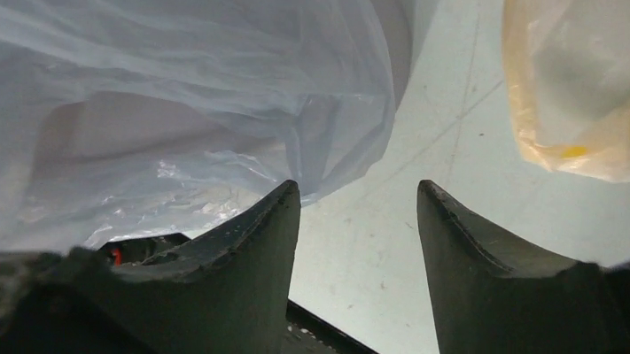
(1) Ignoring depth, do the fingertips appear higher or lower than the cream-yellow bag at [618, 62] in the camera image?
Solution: lower
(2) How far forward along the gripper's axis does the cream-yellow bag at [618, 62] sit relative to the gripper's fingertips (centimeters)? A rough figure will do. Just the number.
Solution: 10
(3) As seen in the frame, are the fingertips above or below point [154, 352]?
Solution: above
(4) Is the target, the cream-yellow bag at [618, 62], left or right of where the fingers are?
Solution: right
